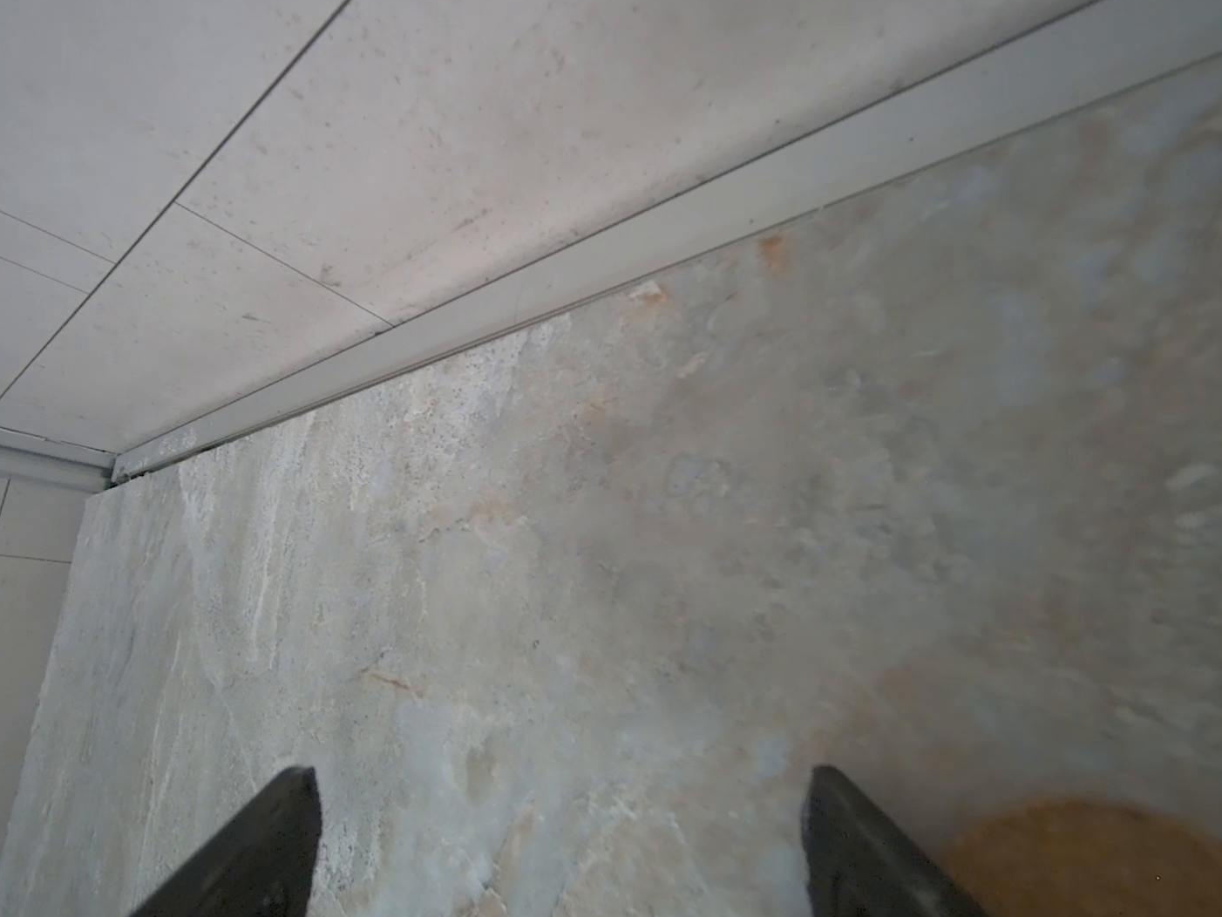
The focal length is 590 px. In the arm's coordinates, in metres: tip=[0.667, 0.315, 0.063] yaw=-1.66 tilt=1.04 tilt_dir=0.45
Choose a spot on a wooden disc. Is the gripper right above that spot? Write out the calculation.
Wooden disc: at (1091, 875)
Where the gripper would land: (653, 783)
Gap right in the image ≈ 0.066 m
Gap up in the image ≈ -0.006 m
Image right, in the arm's axes = (cos(yaw), sin(yaw)) = (cos(-1.66), sin(-1.66)) = (-0.089, -0.996)
Image up, in the arm's axes = (-sin(yaw), cos(yaw)) = (0.996, -0.089)
Move = gap right × image right + gap up × image up = 0.066 × (-0.089, -0.996) + (-0.006) × (0.996, -0.089) = (-0.012, -0.065) m
New position = tip + move = (0.667, 0.315) + (-0.012, -0.065) = (0.655, 0.250) m
Distance to move = √((-0.012)² + (-0.065)²) = 0.066 m
Lined up (within 0.02 m)? 0.066 ≥ 0.02, so no
